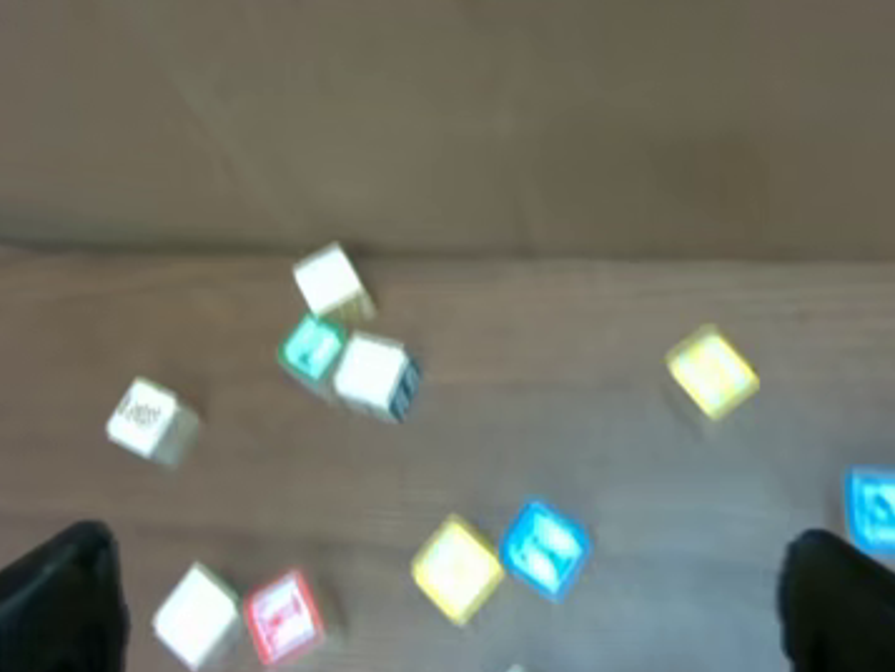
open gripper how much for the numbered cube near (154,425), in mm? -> My estimate is 41 millimeters.
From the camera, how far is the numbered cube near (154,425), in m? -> 0.418 meters.
